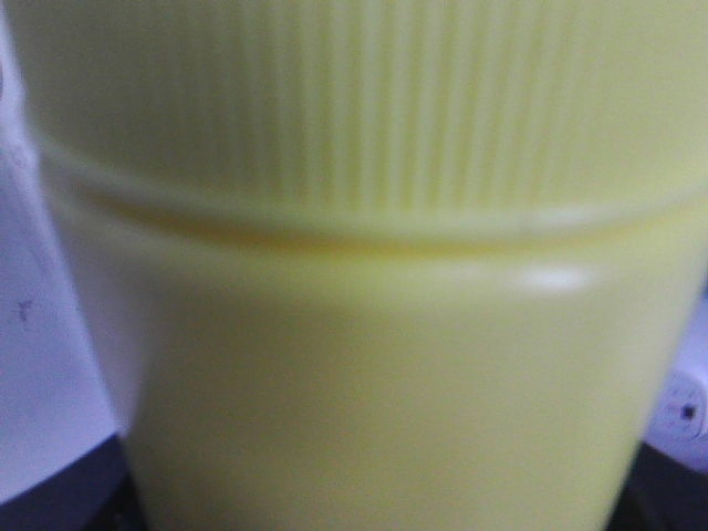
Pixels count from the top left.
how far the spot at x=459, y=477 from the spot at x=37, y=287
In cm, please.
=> 24.2 centimeters.
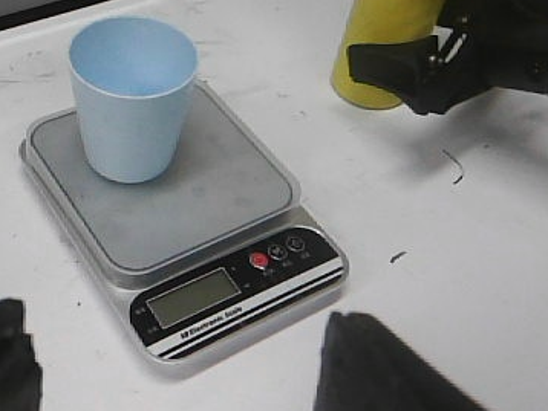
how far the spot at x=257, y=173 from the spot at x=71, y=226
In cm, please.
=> 12.6 centimeters.
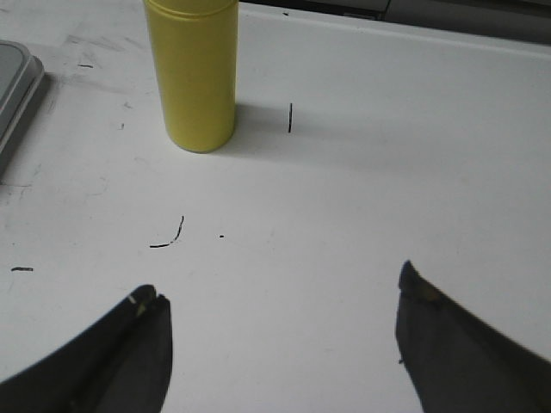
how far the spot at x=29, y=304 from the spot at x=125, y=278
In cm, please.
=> 6.6 centimeters.
